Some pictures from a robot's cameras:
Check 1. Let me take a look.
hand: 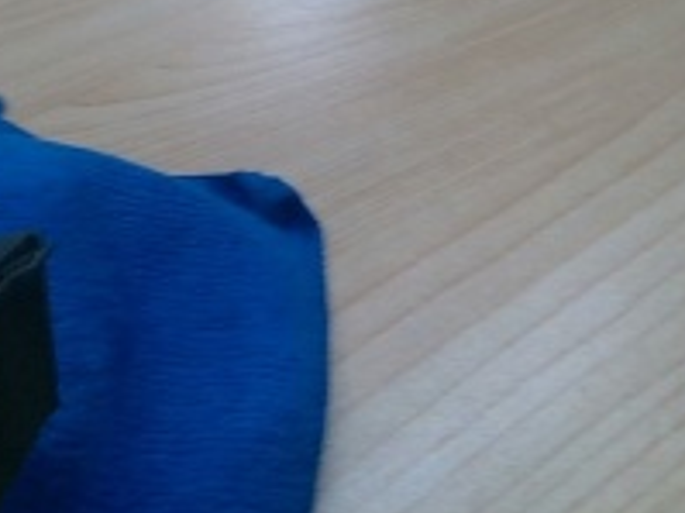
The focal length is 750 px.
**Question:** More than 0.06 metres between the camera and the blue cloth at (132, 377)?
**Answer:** Yes

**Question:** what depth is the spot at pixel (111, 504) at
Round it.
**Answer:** 0.14 metres

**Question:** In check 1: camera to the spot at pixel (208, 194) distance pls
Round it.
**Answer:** 0.19 metres

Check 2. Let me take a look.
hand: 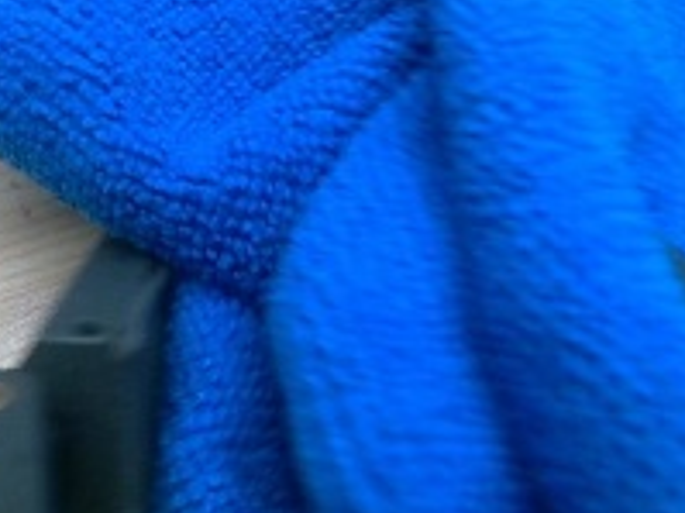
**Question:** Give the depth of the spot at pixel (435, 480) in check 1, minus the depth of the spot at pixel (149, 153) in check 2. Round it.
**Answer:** 0.08 metres

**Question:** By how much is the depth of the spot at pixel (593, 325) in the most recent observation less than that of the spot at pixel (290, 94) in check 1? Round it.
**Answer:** 0.16 metres

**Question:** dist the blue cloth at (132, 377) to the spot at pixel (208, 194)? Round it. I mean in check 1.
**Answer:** 0.05 metres

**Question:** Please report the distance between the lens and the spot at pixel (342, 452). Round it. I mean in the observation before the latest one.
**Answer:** 0.16 metres

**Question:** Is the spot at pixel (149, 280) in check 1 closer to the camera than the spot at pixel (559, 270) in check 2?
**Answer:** No

